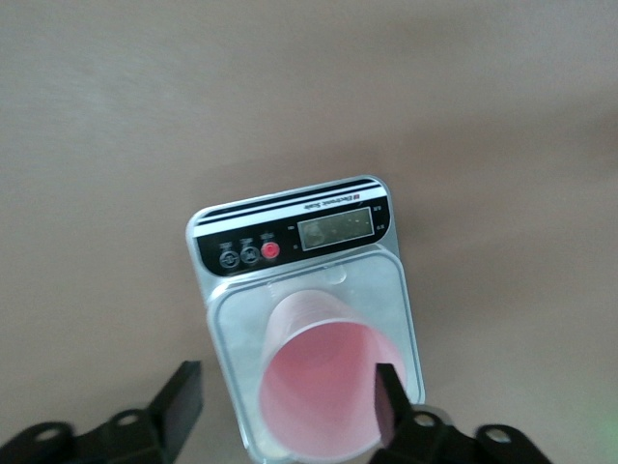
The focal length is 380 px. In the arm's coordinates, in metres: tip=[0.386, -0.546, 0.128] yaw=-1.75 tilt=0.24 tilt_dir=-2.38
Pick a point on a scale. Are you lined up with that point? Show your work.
Scale: at (299, 270)
Spot straight below the gripper: (277, 333)
Gap right in the image ≈ 0.023 m
Gap up in the image ≈ 0.013 m
Image right, in the arm's axes = (cos(yaw), sin(yaw)) = (cos(-1.75), sin(-1.75)) = (-0.178, -0.984)
Image up, in the arm's axes = (-sin(yaw), cos(yaw)) = (0.984, -0.178)
Move = gap right · image right + gap up · image up = 0.023 · (-0.178, -0.984) + 0.013 · (0.984, -0.178) = (0.009, -0.025) m
Target = tip + move = (0.386, -0.546) + (0.009, -0.025) = (0.395, -0.571) m
Length of the move = √(0.009² + (-0.025)²) = 0.027 m
Lined up (within 0.02 m)? 0.027 ≥ 0.02, so no
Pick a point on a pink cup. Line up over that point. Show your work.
Pink cup: at (323, 353)
Spot straight below the gripper: (277, 333)
Gap right in the image ≈ 0.040 m
Gap up in the image ≈ -0.056 m
Image right, in the arm's axes = (cos(yaw), sin(yaw)) = (cos(-1.75), sin(-1.75)) = (-0.178, -0.984)
Image up, in the arm's axes = (-sin(yaw), cos(yaw)) = (0.984, -0.178)
Move = gap right · image right + gap up · image up = 0.040 · (-0.178, -0.984) + (-0.056) · (0.984, -0.178) = (-0.062, -0.029) m
Target = tip + move = (0.386, -0.546) + (-0.062, -0.029) = (0.324, -0.575) m
Length of the move = √((-0.062)² + (-0.029)²) = 0.068 m
Lined up before the move (within 0.02 m)? 0.068 ≥ 0.02, so no
